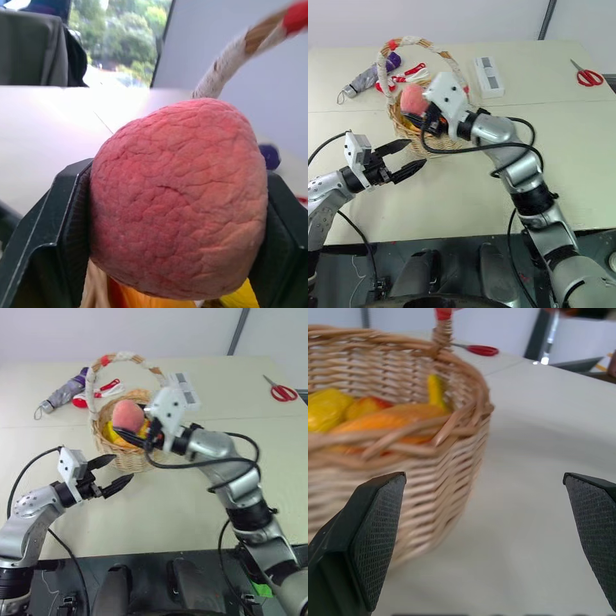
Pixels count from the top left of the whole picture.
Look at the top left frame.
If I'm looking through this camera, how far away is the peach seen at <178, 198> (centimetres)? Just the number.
6.4
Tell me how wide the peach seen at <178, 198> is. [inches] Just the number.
1.8
